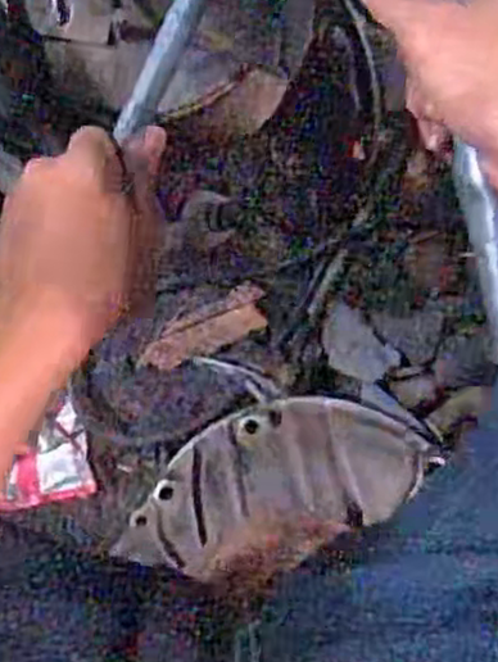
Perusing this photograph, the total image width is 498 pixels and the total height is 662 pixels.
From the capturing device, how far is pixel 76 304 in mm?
375

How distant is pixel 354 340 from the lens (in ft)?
2.731

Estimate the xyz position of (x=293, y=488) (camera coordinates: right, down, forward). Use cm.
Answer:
(3.6, 12.5, 73.3)

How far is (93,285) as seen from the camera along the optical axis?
0.385 m

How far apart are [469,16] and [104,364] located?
0.561 metres

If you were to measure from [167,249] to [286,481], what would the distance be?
0.242 m

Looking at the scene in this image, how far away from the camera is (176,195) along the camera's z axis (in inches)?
32.45

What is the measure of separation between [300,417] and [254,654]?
0.445 metres

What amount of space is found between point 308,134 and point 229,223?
110 mm

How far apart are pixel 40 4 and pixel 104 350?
321 mm

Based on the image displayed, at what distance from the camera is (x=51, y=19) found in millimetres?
637

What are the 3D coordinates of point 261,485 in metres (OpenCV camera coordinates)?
(0.010, 0.124, 0.736)

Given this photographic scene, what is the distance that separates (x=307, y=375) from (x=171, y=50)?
17.17 inches

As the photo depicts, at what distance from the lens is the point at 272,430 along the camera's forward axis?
0.791m

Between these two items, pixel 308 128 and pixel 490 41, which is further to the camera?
pixel 308 128

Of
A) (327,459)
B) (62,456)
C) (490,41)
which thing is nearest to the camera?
(490,41)

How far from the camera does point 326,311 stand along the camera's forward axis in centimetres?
83.3

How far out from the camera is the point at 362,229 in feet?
2.696

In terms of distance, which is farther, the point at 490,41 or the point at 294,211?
the point at 294,211

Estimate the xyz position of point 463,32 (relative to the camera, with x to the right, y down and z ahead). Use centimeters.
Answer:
(8.4, -11.7, 34.5)

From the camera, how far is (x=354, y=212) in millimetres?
821

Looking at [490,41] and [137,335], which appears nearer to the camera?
[490,41]

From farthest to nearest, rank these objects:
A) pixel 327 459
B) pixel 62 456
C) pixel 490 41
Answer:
pixel 62 456 → pixel 327 459 → pixel 490 41
